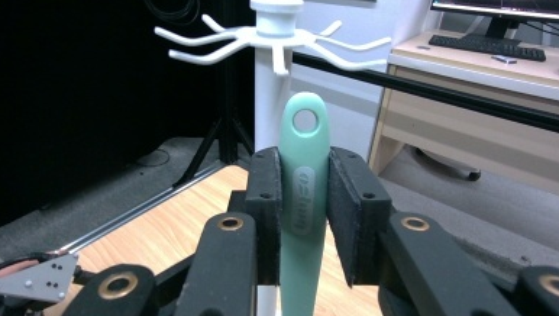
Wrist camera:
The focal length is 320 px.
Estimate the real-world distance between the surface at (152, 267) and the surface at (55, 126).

1014 millimetres

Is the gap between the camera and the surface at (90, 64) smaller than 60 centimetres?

No

